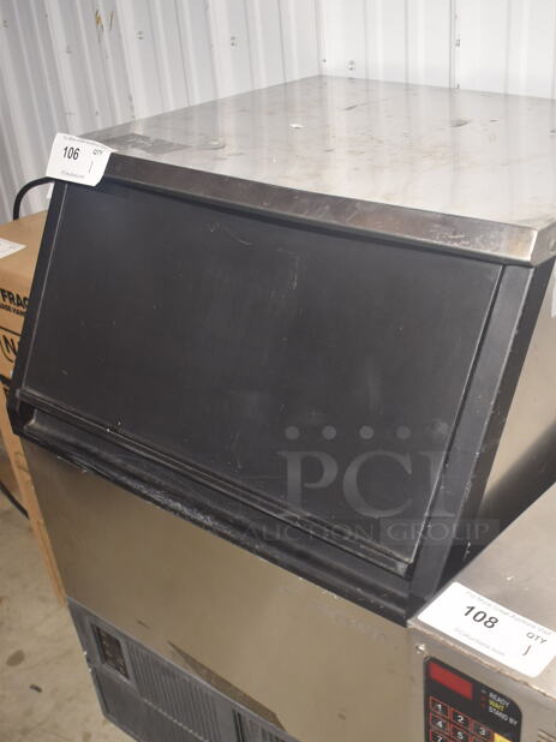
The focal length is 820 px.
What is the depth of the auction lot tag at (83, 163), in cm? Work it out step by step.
Opposite edges: (49, 153), (106, 167)
Real span ≈ 6.7 cm
Span in the image = √((106 - 49)² + (167 - 153)²) = 59 px
Depth = focal length · real span / span in the image = 820 · 6.7 / 59 = 93.1 cm
